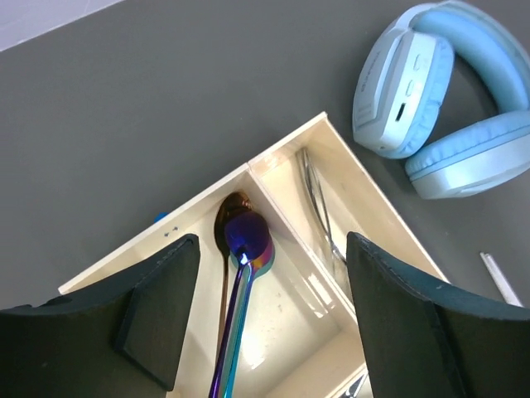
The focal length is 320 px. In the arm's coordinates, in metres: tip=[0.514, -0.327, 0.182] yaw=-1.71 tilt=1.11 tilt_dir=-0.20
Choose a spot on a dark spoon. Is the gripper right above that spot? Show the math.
Dark spoon: pixel (228, 209)
Spot straight below the gripper: (254, 256)
Error right in the image ≈ -0.022 m
Error up in the image ≈ 0.040 m
Image right, in the arm's axes = (cos(yaw), sin(yaw)) = (cos(-1.71), sin(-1.71)) = (-0.139, -0.990)
Image up, in the arm's axes = (-sin(yaw), cos(yaw)) = (0.990, -0.139)
Move = error right × image right + error up × image up = -0.022 × (-0.139, -0.990) + 0.040 × (0.990, -0.139) = (0.043, 0.016) m
New position = tip + move = (0.514, -0.327) + (0.043, 0.016) = (0.557, -0.311) m
Length of the move = √(0.043² + 0.016²) = 0.046 m
Lined up (within 0.02 m)? 0.046 ≥ 0.02, so no
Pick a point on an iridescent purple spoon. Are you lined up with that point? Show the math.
Iridescent purple spoon: pixel (246, 236)
Spot straight below the gripper: (254, 256)
Error right in the image ≈ -0.006 m
Error up in the image ≈ 0.016 m
Image right, in the arm's axes = (cos(yaw), sin(yaw)) = (cos(-1.71), sin(-1.71)) = (-0.139, -0.990)
Image up, in the arm's axes = (-sin(yaw), cos(yaw)) = (0.990, -0.139)
Move = error right × image right + error up × image up = -0.006 × (-0.139, -0.990) + 0.016 × (0.990, -0.139) = (0.017, 0.004) m
New position = tip + move = (0.514, -0.327) + (0.017, 0.004) = (0.531, -0.323) m
Length of the move = √(0.017² + 0.004²) = 0.017 m
Lined up (within 0.02 m)? 0.017 < 0.02, so yes
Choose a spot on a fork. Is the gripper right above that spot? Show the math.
Fork: pixel (311, 184)
Spot straight below the gripper: (254, 256)
Error right in the image ≈ 0.055 m
Error up in the image ≈ 0.069 m
Image right, in the arm's axes = (cos(yaw), sin(yaw)) = (cos(-1.71), sin(-1.71)) = (-0.139, -0.990)
Image up, in the arm's axes = (-sin(yaw), cos(yaw)) = (0.990, -0.139)
Move = error right × image right + error up × image up = 0.055 × (-0.139, -0.990) + 0.069 × (0.990, -0.139) = (0.061, -0.064) m
New position = tip + move = (0.514, -0.327) + (0.061, -0.064) = (0.575, -0.391) m
Length of the move = √(0.061² + (-0.064)²) = 0.088 m
Lined up (within 0.02 m)? 0.088 ≥ 0.02, so no
